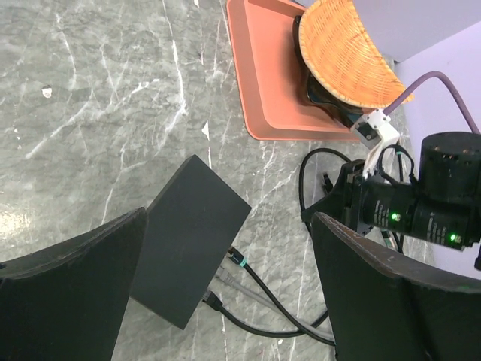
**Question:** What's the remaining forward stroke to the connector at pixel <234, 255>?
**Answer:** 76 mm.

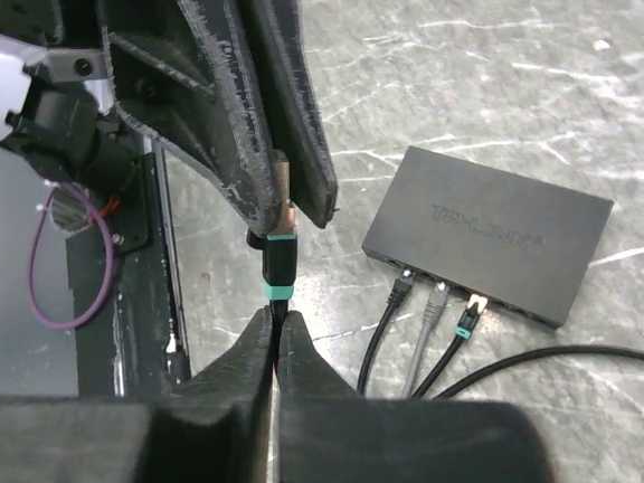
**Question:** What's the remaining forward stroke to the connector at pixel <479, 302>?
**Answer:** 112 mm.

